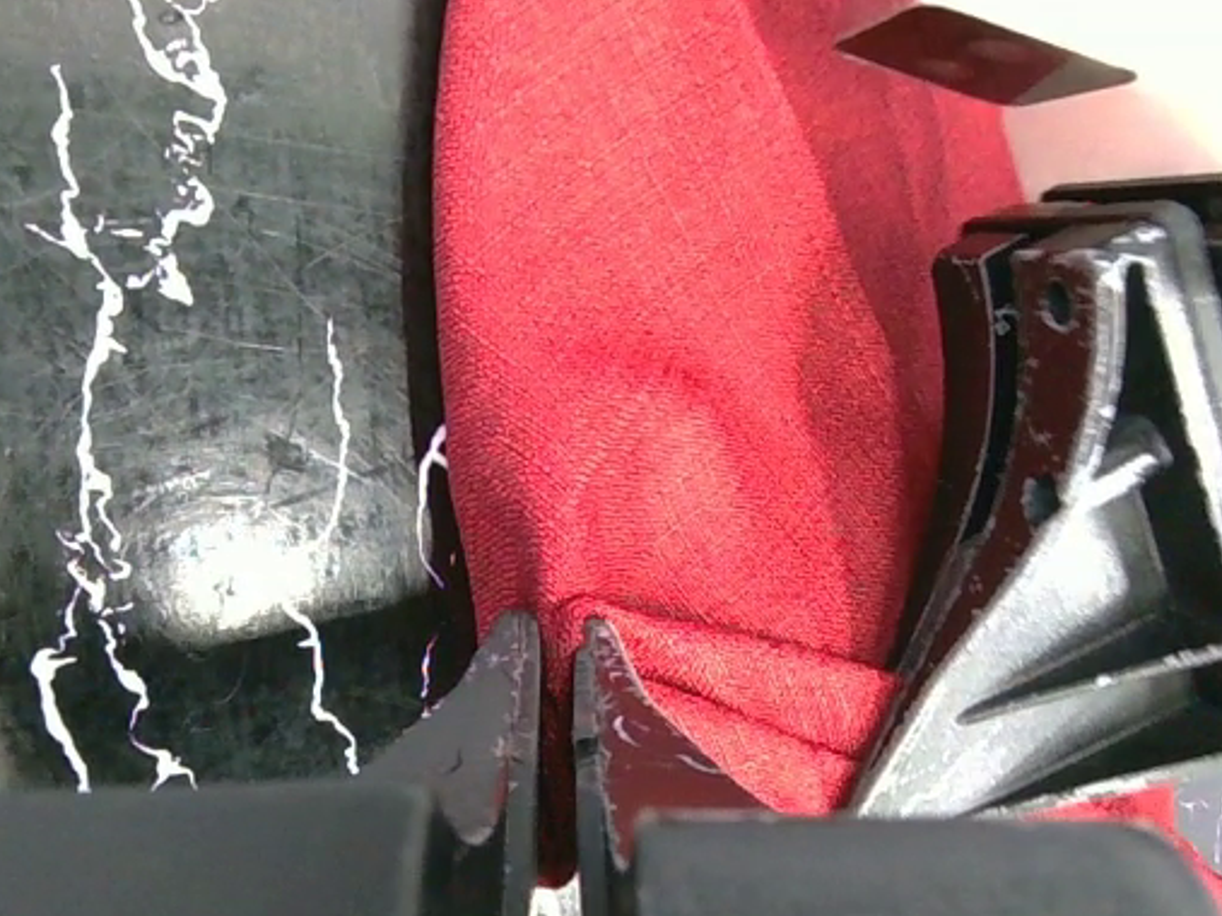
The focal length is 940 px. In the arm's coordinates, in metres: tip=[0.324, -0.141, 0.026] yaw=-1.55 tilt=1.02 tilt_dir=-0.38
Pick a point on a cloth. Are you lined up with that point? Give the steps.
Cloth: at (697, 210)
Going straight down, the gripper lands at: (567, 644)
Gap right in the picture ≈ 0.031 m
Gap up in the picture ≈ 0.078 m
Picture right, in the arm's axes = (cos(yaw), sin(yaw)) = (cos(-1.55), sin(-1.55)) = (0.021, -1.000)
Picture up, in the arm's axes = (-sin(yaw), cos(yaw)) = (1.000, 0.021)
Move = gap right × picture right + gap up × picture up = 0.031 × (0.021, -1.000) + 0.078 × (1.000, 0.021) = (0.079, -0.029) m
Goal = tip + move = (0.324, -0.141) + (0.079, -0.029) = (0.403, -0.170) m
Distance to move = √(0.079² + (-0.029)²) = 0.084 m
Lined up (within 0.02 m)? 0.084 ≥ 0.02, so no
